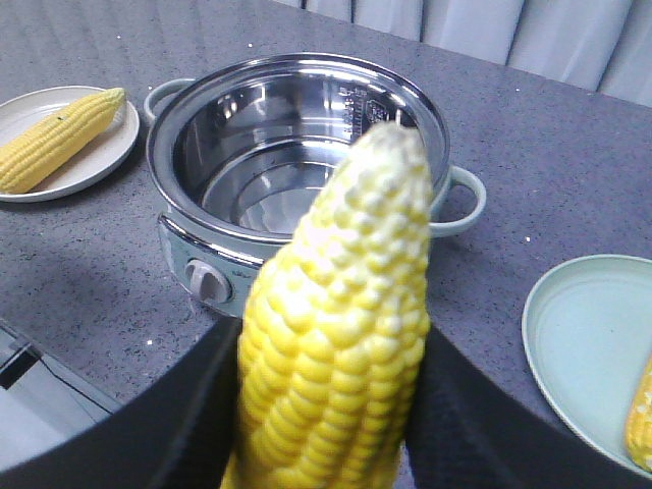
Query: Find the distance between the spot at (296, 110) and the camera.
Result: approximately 502 millimetres
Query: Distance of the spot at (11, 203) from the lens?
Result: approximately 540 millimetres
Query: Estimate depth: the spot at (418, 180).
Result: approximately 93 millimetres
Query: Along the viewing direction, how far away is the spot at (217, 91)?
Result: approximately 462 millimetres
